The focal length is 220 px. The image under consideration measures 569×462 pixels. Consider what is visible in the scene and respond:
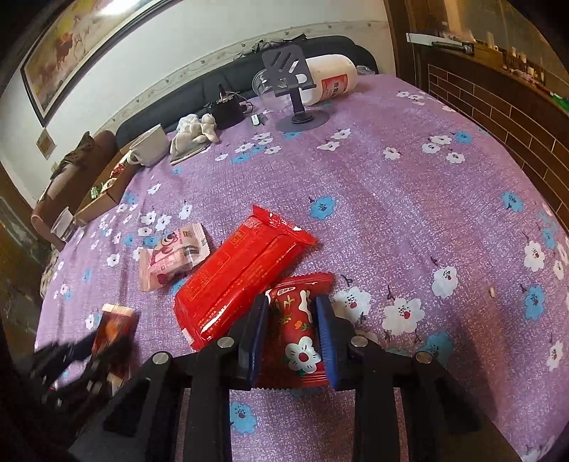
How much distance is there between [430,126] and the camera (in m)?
0.193

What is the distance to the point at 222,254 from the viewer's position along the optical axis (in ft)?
0.508

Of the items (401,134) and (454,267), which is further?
(401,134)

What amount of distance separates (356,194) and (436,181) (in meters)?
0.073

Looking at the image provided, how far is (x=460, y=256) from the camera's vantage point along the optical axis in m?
0.110

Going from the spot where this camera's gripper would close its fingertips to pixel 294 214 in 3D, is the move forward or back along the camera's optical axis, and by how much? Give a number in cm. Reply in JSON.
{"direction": "forward", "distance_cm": 4.8}

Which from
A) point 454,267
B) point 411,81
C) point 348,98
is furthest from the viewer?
point 411,81

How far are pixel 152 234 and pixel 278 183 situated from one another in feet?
0.512

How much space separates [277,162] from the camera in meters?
0.229

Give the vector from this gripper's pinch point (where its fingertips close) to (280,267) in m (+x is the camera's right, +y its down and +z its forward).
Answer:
(-0.008, -0.022, 0.011)

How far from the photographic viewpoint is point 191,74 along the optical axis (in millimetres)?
1039

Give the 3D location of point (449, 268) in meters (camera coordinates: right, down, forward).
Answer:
(0.099, 0.015, 0.110)

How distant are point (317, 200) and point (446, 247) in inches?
4.21

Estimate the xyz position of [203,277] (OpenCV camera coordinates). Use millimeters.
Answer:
(-62, 23, 146)

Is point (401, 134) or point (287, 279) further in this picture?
point (401, 134)

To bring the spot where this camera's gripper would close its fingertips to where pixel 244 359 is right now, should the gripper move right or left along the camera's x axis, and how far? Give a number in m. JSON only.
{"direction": "left", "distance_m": 0.017}

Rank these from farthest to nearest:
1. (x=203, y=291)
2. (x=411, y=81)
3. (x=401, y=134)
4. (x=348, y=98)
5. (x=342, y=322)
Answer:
(x=411, y=81)
(x=348, y=98)
(x=401, y=134)
(x=203, y=291)
(x=342, y=322)

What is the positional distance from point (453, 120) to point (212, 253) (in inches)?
12.75

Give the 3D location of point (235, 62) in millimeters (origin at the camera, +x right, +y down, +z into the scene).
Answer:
(-333, -1116, 962)

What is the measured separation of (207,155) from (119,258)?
0.198 m

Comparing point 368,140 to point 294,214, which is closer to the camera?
point 294,214

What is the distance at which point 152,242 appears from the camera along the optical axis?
20.8 cm

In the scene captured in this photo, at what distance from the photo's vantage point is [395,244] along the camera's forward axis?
5.29 inches

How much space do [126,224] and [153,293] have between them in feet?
0.529

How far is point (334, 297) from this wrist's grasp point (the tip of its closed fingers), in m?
0.026

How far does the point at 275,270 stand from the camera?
5.48 inches

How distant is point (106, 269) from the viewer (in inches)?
8.30
